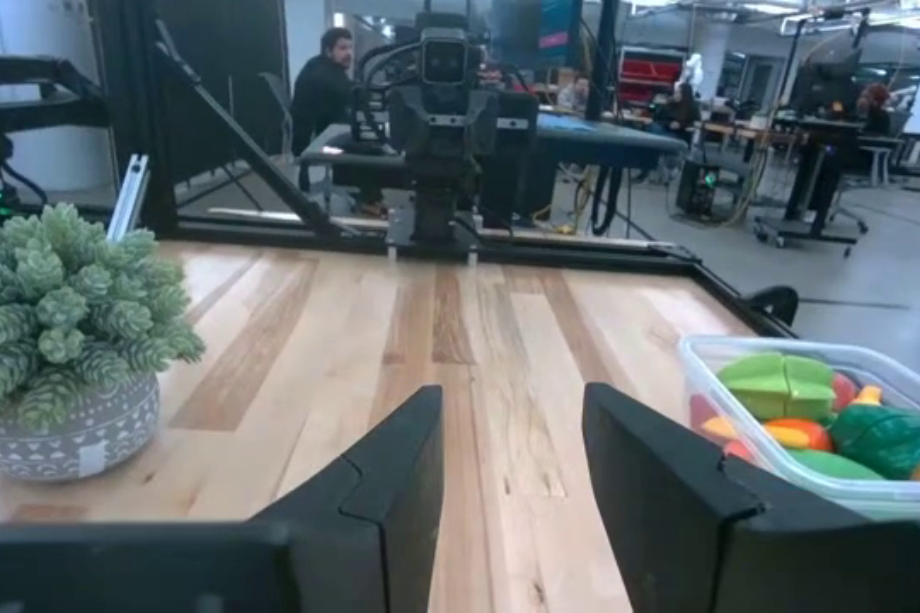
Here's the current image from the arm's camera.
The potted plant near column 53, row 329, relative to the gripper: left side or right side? Going by the photo, left.
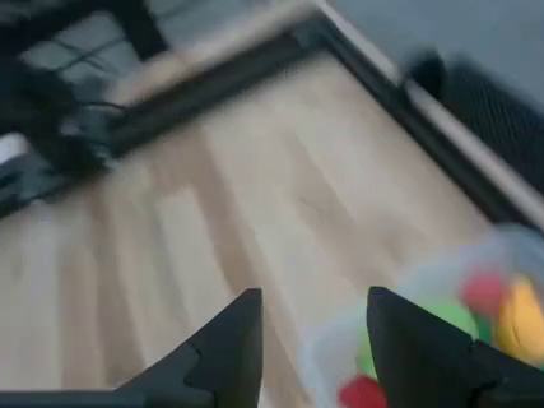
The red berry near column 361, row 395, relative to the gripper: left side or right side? Going by the photo, right.
